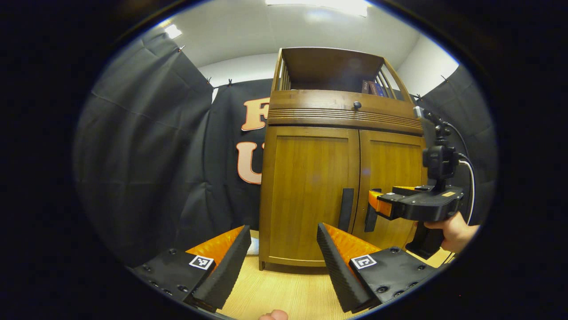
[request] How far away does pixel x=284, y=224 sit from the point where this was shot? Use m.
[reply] 0.40 m
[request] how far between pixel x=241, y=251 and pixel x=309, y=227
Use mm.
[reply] 330 mm
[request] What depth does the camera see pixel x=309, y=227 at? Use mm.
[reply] 385 mm
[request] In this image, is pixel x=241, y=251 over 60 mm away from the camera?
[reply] Yes
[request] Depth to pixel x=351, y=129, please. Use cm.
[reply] 39 cm
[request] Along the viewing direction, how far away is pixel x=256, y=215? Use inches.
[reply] 37 in
